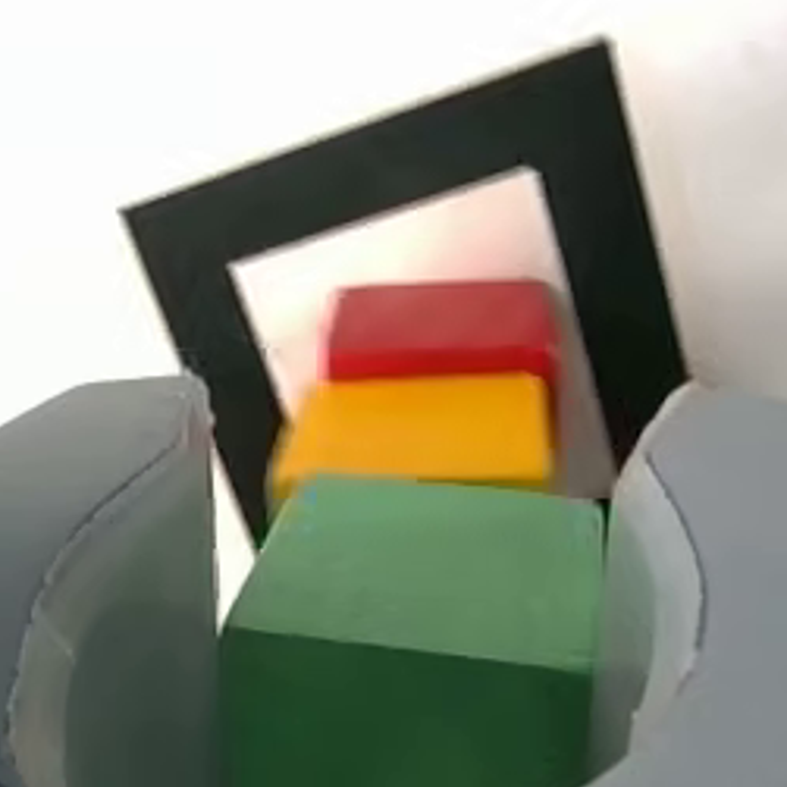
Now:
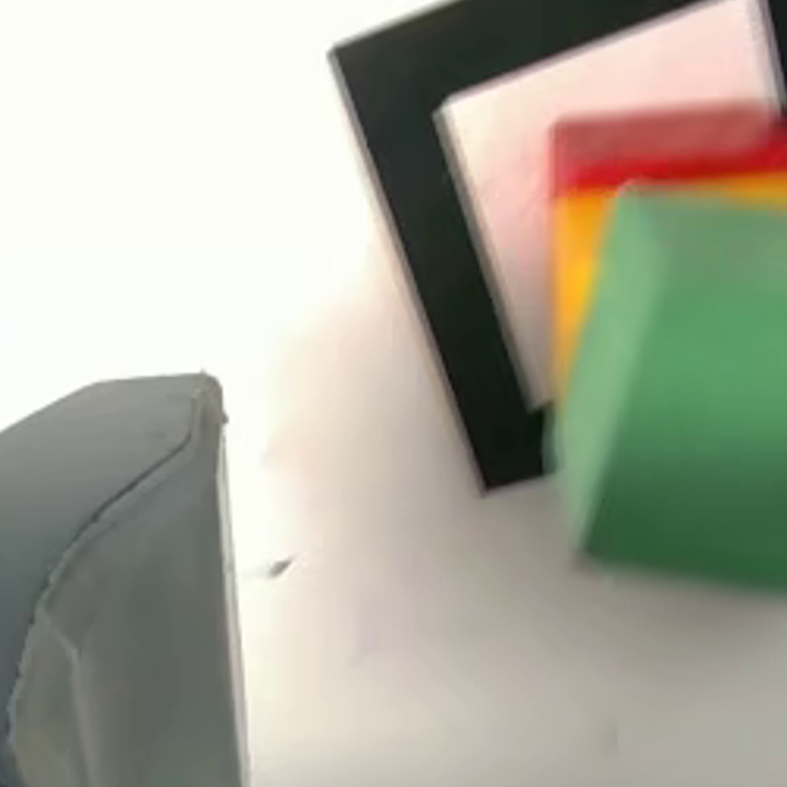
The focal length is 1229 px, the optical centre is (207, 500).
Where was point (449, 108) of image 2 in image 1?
[244, 268]
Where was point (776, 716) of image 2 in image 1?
out of view
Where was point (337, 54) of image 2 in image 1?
[129, 214]
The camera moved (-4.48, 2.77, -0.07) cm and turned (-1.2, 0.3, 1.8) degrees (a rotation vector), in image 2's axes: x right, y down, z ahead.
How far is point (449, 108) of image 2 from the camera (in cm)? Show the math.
Match in image 1: (244, 268)
Lens distortion: small
Without the rotation = (244, 268) rotated by (1.2, -0.3, -1.8) degrees = (230, 240)
Shift in x = 230 - 449 = -219 px
Pixels from centre = 230 - 207 = 23 px
Depth = (focal length * move right - pixels from centre * move ahead) / shift = (1229 * (-4.48) - 23 * (-0.07)) / (-219) = (-5505.92 - (-1.61)) / (-219) = -5504.31 / (-219) = 25.1 cm
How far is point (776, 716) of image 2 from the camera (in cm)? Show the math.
Match in image 1: out of view, so can't triangulate
Depth: about 30.2 cm
